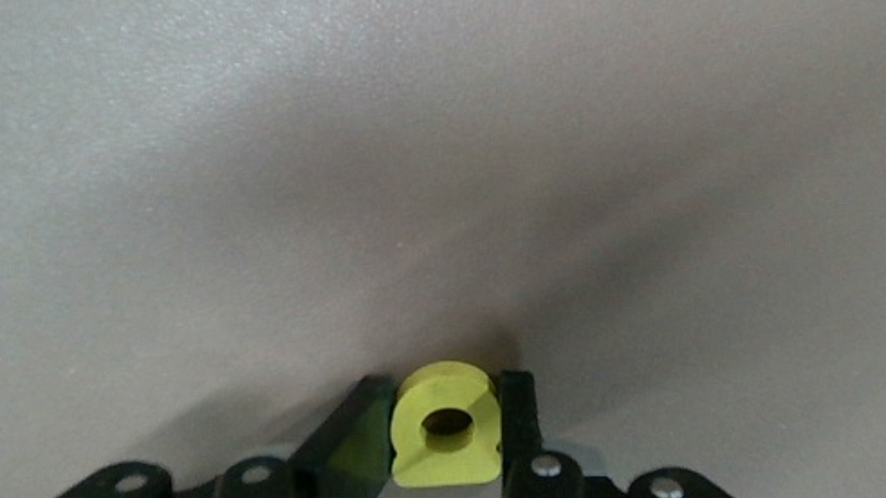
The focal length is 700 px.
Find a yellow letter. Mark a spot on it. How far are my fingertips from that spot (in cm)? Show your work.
Where the fingertips would meet: at (438, 412), depth ≈ 16.4 cm
Yellow letter: at (443, 424), depth ≈ 15.3 cm
Ahead = object depth - fingertip depth = 15.3 - 16.4 = -1.1 cm
Right of the fingertips ≈ 0.2 cm
Down from the fingertips ≈ -0.2 cm
Distance = √(ahead² + right² + down²) = √((-1.1)² + 0.2² + (-0.2)²) = 1.1 cm
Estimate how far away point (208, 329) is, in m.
0.148
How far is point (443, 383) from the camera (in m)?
0.147
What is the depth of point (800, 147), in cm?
16.4
